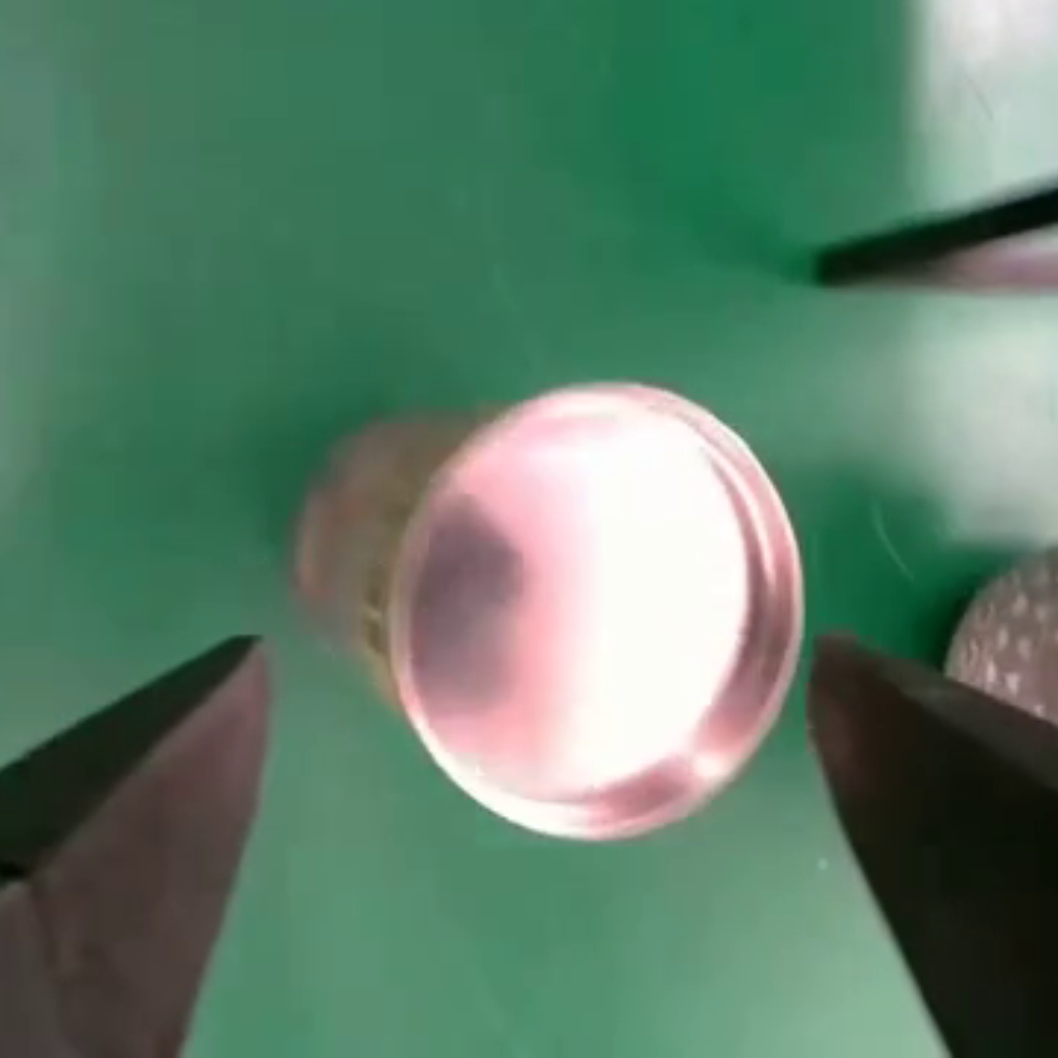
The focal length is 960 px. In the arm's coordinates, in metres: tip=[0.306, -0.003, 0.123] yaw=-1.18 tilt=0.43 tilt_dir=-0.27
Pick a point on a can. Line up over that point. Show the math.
Can: at (551, 562)
Going straight down, the gripper lands at: (479, 645)
Offset right in the picture: about 0.012 m
Offset up in the picture: about 0.013 m
Picture right, in the arm's axes = (cos(yaw), sin(yaw)) = (cos(-1.18), sin(-1.18)) = (0.381, -0.925)
Picture up, in the arm's axes = (-sin(yaw), cos(yaw)) = (0.925, 0.381)
Move = offset right * picture right + offset up * picture up = 0.012 * (0.381, -0.925) + 0.013 * (0.925, 0.381) = (0.017, -0.006) m
Target = tip + move = (0.306, -0.003) + (0.017, -0.006) = (0.323, -0.009) m
Distance to move = sqrt(0.017^2 + (-0.006)^2) = 0.018 m
Lined up to begin with (within 0.02 m)? 0.018 < 0.02, so yes
